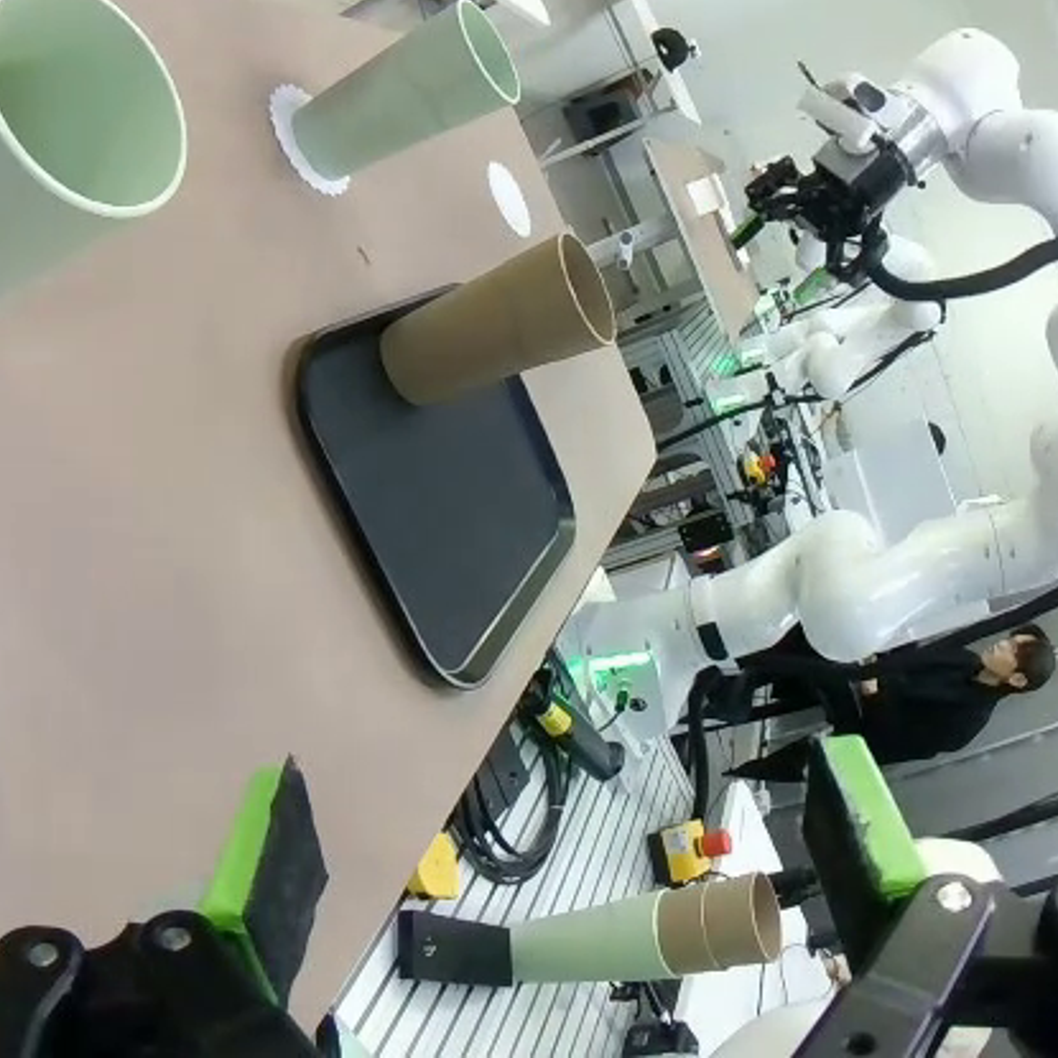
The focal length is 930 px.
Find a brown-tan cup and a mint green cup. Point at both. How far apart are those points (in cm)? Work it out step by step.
Brown-tan cup: pixel (539, 307), depth ~ 60.0 cm
Mint green cup: pixel (34, 100), depth ~ 25.9 cm
Gap across the image ~ 16.0 cm
Depth gap = 60.0 - 25.9 = 34.1 cm
Distance = sqrt(gap across the image**2 + depth gap**2) = sqrt(16.0**2 + 34.1**2) = 37.7 cm
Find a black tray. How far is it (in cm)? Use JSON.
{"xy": [455, 495], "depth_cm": 69.2}
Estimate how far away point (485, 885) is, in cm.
80.1
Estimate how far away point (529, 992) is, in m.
0.785
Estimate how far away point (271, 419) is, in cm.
52.0
